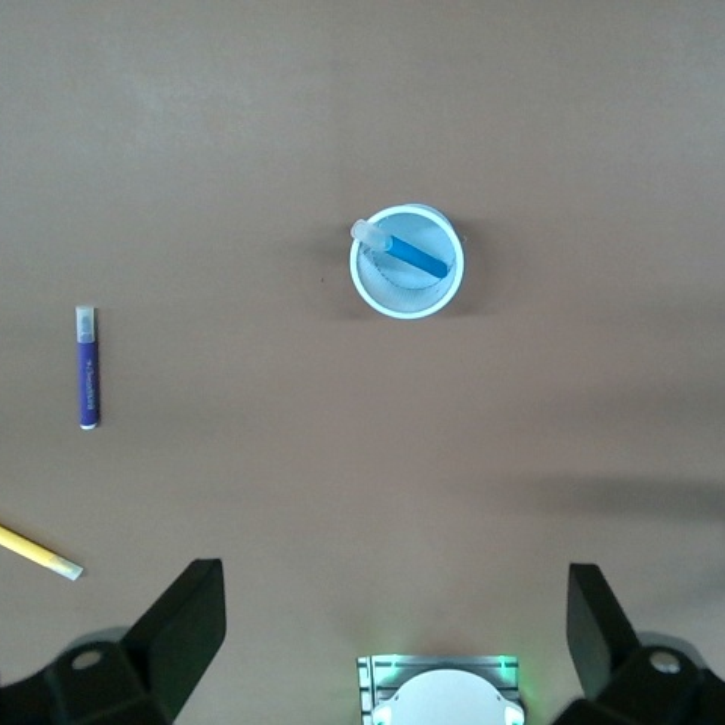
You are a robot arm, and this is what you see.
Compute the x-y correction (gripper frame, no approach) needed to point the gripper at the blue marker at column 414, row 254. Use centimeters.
Shift 0.8 cm left and 11.5 cm up.
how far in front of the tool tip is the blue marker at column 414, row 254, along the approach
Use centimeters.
35.9 cm along the approach axis.
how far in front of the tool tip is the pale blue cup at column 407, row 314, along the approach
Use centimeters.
32.9 cm along the approach axis.
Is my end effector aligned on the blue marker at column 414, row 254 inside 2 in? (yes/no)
No.
